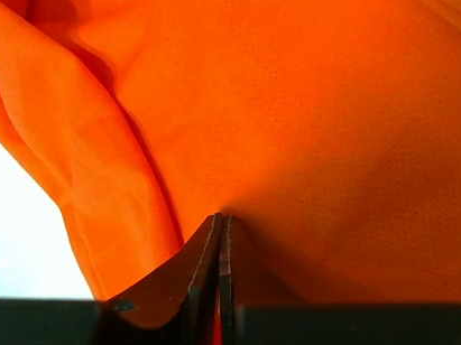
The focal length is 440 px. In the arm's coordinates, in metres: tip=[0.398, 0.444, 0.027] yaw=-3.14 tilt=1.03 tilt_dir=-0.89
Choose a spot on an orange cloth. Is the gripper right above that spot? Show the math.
Orange cloth: at (365, 78)
Going straight down, the gripper lands at: (222, 224)
Offset right in the picture ≈ 0.050 m
Offset up in the picture ≈ 0.047 m
Picture right, in the arm's axes = (cos(yaw), sin(yaw)) = (cos(-3.14), sin(-3.14)) = (-1.000, -0.002)
Picture up, in the arm's axes = (-sin(yaw), cos(yaw)) = (0.002, -1.000)
Move = offset right × picture right + offset up × picture up = 0.050 × (-1.000, -0.002) + 0.047 × (0.002, -1.000) = (-0.050, -0.047) m
Goal = tip + move = (0.398, 0.444) + (-0.050, -0.047) = (0.348, 0.397) m
Length of the move = √((-0.050)² + (-0.047)²) = 0.069 m
Lined up (within 0.02 m)? 0.069 ≥ 0.02, so no
